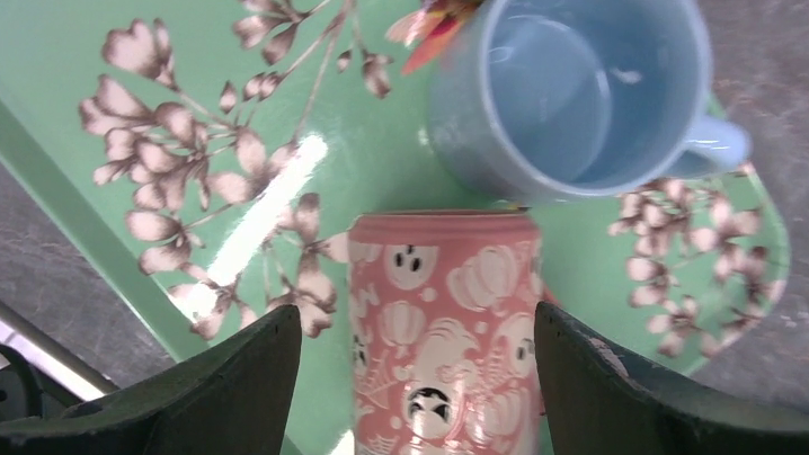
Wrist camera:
Q: hmm, the green floral tray at 199,114... left of my hand or right?
A: left
Q: Suppose you drive the end effector forward by 30 cm. Would you still come up short of the green floral tray at 199,114?
A: no
Q: How far must the arm move sideways so the gripper is aligned with the pink ghost-print cup at 444,283 (centimetres)?
A: 1.1 cm right
Q: Looking at the image, how far left or right of the fingertips is the light blue cup at 570,119 (centimetres)?
A: 8.3 cm right
